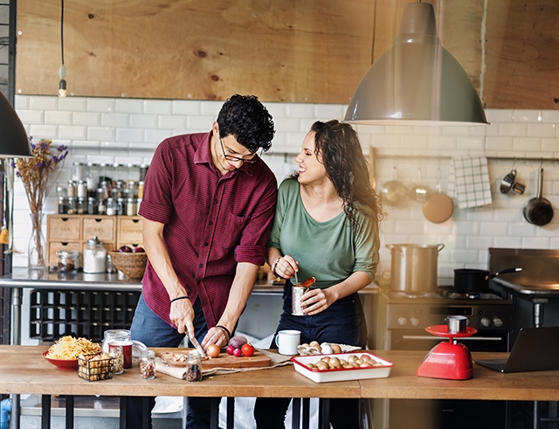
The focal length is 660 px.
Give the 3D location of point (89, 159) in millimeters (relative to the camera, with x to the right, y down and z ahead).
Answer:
(-1398, -405, 4887)

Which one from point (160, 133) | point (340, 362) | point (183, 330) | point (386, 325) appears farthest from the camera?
point (160, 133)

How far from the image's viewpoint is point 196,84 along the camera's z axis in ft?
16.0

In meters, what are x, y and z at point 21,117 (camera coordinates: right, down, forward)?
(-1.87, -0.70, 4.82)

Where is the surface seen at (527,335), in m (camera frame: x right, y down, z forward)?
(0.78, 0.38, 2.08)

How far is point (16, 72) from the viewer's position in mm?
4824

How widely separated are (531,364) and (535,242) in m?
2.77

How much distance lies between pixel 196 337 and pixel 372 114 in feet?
4.42

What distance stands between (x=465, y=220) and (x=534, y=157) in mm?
675

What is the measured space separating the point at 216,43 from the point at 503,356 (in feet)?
10.3

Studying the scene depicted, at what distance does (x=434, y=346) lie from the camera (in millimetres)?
2459

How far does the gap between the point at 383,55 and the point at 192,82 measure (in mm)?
3219

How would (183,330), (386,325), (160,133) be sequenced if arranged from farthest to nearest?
(160,133) → (386,325) → (183,330)

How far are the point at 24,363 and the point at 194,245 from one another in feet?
2.67

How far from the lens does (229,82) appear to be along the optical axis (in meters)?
4.87

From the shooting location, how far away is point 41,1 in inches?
189

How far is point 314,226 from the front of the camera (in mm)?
2828

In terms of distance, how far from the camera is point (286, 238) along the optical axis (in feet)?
9.34

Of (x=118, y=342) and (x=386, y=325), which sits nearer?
(x=118, y=342)

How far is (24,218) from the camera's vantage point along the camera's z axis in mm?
4863

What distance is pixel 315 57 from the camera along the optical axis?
4.88 m

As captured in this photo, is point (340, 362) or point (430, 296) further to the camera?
point (430, 296)
